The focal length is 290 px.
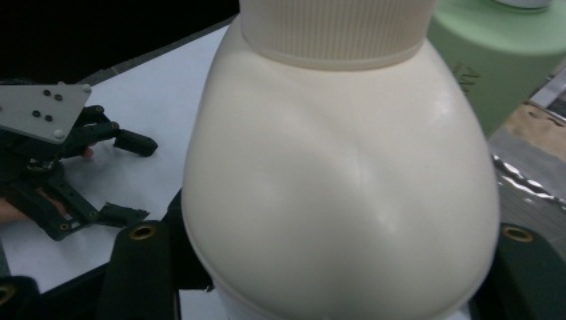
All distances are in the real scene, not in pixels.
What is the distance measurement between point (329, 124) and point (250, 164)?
1.9 centimetres

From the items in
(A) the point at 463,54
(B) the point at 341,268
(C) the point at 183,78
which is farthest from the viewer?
(C) the point at 183,78

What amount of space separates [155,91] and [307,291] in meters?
0.395

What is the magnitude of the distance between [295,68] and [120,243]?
6.2 cm

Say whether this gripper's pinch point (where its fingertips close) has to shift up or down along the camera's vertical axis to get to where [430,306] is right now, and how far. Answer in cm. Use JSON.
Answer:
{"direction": "down", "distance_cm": 2.3}

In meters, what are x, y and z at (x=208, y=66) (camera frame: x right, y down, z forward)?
(-0.106, -0.136, 0.419)

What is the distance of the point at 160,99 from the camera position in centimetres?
38.2

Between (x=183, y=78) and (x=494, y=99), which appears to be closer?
(x=494, y=99)

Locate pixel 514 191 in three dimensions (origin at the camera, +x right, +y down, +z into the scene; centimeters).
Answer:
(24.1, 3.3, 29.8)

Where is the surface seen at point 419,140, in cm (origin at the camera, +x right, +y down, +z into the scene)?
(3.0, -0.4, 6.2)

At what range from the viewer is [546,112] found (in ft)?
0.854

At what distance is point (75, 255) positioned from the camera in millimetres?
270

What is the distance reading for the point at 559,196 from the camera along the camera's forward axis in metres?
0.290

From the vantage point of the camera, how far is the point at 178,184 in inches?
12.25

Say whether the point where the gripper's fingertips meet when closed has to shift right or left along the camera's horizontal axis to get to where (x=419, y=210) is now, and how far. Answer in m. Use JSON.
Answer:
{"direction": "right", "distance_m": 0.019}

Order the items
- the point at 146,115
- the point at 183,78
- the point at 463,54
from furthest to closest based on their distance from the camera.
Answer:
1. the point at 183,78
2. the point at 146,115
3. the point at 463,54

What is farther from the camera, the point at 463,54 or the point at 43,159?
the point at 43,159

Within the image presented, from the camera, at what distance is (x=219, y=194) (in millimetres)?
64

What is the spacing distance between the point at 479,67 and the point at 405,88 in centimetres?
11.6

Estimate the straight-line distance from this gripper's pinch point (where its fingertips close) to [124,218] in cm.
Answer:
21.4

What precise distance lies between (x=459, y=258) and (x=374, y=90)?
40mm

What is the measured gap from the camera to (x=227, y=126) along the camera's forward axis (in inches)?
2.62

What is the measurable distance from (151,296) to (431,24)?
176mm

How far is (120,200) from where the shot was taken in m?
0.302

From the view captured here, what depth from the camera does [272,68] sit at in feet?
0.218

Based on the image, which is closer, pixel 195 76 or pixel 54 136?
pixel 54 136

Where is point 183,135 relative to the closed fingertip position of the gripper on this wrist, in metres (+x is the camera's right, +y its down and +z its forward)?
(-0.128, -0.036, 0.236)
